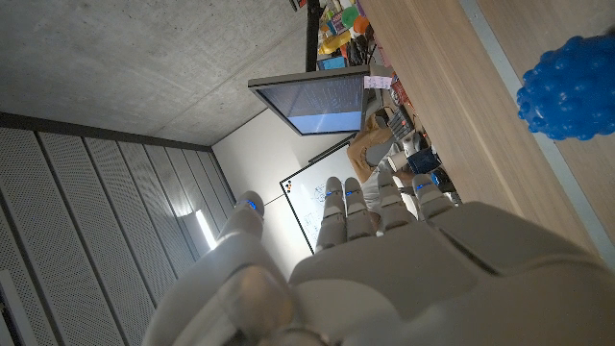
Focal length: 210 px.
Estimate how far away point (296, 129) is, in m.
1.140
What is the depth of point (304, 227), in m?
2.086
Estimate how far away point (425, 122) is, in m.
0.461
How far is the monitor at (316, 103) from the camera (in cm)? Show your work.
True size ≈ 36.6 cm
Endpoints: (270, 109), (367, 97)
Size in pixels = sqrt((367 - 270)^2 + (109 - 97)^2) = 98 px
Depth = focal length * true size / size in pixels = 210 * 36.6 / 98 = 78.4 cm
